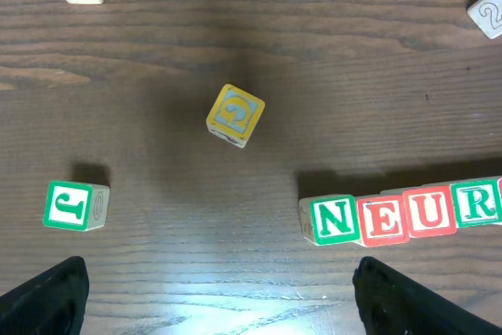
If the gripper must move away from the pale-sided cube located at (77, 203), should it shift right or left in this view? right
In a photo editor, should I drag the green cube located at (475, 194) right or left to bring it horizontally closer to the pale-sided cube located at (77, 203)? left
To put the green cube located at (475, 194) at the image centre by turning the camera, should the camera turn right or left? right
